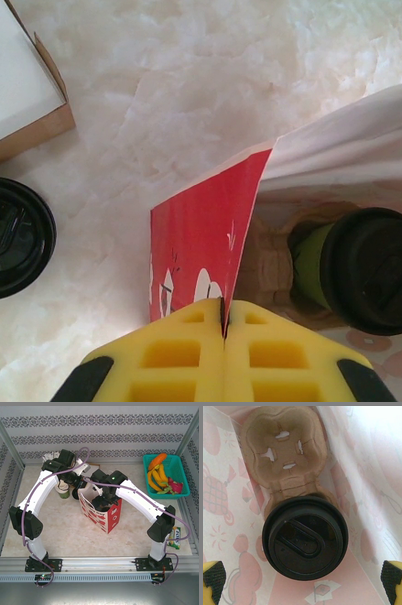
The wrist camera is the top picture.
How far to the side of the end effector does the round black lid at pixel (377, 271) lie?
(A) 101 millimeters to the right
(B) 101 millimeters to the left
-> A
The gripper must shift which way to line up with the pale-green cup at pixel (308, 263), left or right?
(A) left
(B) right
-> B
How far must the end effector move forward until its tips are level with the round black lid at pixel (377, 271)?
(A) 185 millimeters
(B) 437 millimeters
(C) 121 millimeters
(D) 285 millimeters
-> C
